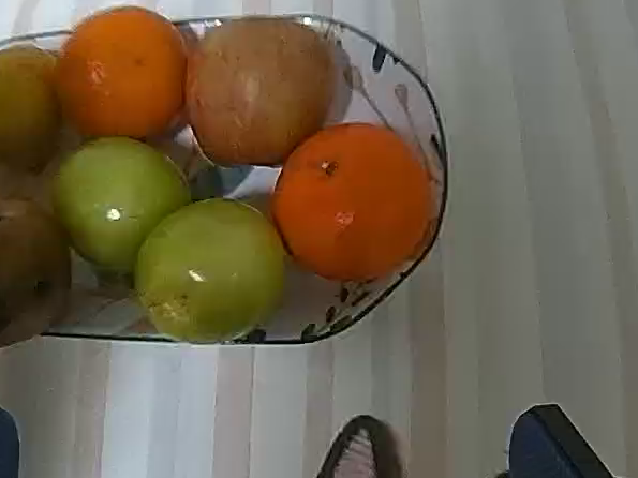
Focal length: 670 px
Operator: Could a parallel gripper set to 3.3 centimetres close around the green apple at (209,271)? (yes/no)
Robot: No
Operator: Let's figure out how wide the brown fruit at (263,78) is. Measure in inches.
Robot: Around 2.3 inches
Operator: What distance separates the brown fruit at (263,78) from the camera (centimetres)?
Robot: Around 25.5 centimetres
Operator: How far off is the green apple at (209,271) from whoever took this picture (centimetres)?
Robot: Around 23.2 centimetres
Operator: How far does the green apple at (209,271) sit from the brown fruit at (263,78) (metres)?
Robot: Around 0.079 metres
